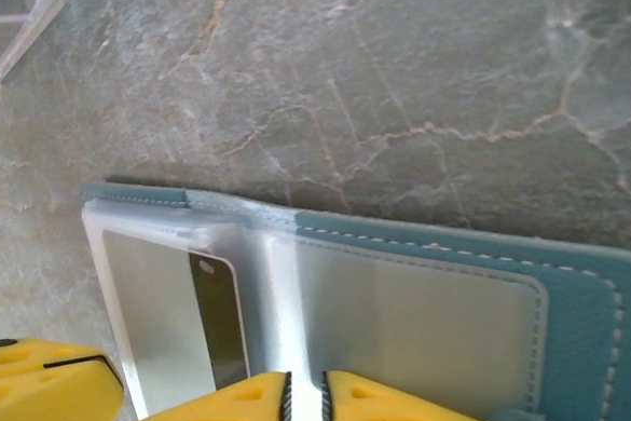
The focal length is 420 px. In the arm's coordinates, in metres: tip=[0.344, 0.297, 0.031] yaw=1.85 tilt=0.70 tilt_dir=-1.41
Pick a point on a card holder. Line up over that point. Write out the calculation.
Card holder: pixel (482, 324)
Where the gripper would land: (322, 378)
Offset right in the image ≈ 0.031 m
Offset up in the image ≈ 0.026 m
Image right, in the arm's axes = (cos(yaw), sin(yaw)) = (cos(1.85), sin(1.85)) = (-0.276, 0.961)
Image up, in the arm's axes = (-sin(yaw), cos(yaw)) = (-0.961, -0.276)
Move = offset right · image right + offset up · image up = 0.031 · (-0.276, 0.961) + 0.026 · (-0.961, -0.276) = (-0.034, 0.023) m
New position = tip + move = (0.344, 0.297) + (-0.034, 0.023) = (0.310, 0.320) m
Distance to move = √((-0.034)² + 0.023²) = 0.041 m
Lined up already (within 0.02 m)? 0.041 ≥ 0.02, so no
